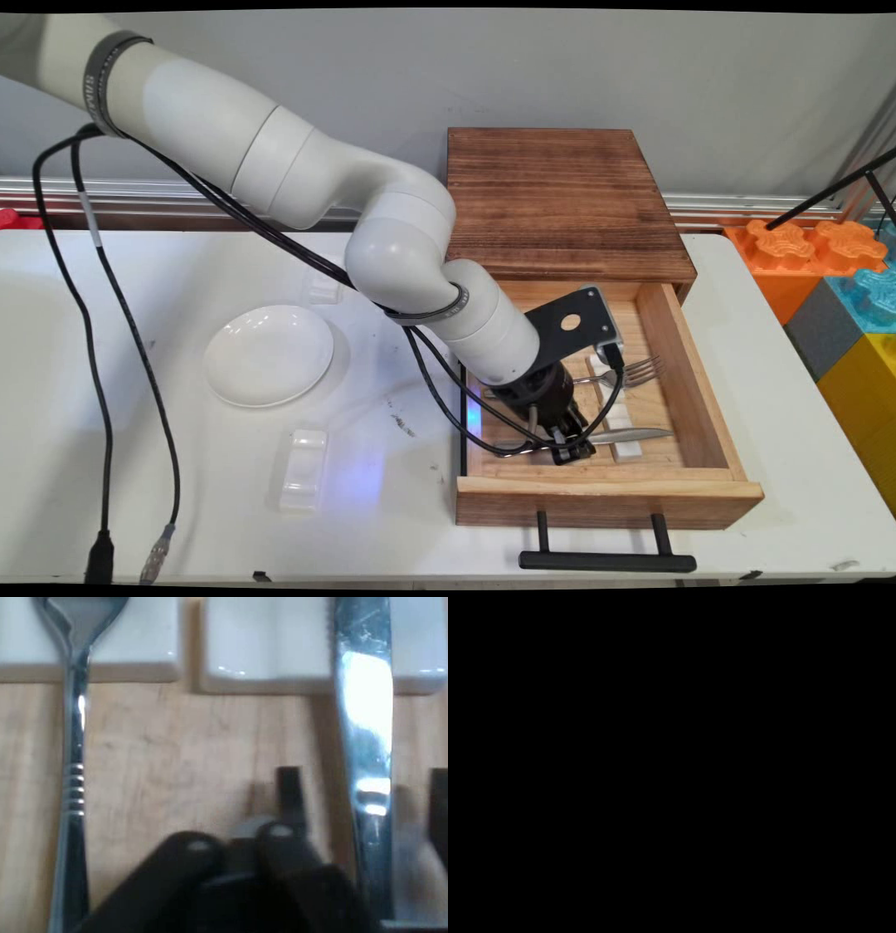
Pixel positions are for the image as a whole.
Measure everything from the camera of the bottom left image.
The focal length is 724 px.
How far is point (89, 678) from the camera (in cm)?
22.3
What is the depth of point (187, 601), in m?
0.237
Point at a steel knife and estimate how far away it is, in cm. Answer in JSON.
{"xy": [364, 639], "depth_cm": 21.5}
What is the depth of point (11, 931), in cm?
20.7
